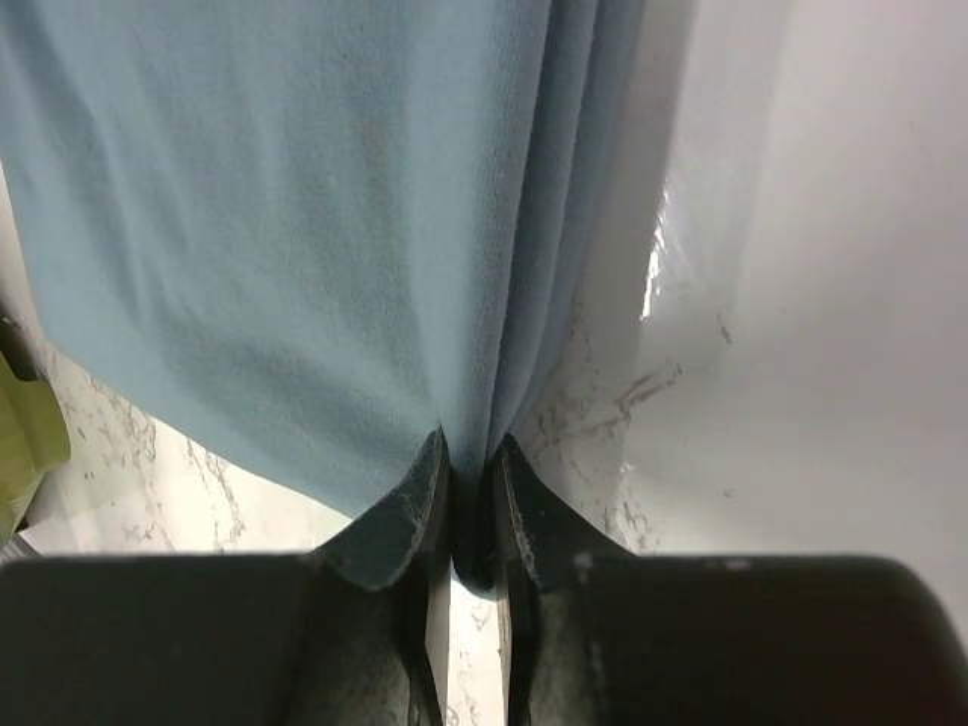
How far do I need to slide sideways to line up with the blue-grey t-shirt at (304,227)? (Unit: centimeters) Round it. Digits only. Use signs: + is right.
-5
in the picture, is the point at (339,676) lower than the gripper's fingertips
yes
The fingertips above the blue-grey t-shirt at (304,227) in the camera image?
no
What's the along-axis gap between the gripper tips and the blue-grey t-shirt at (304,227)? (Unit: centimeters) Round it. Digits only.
7
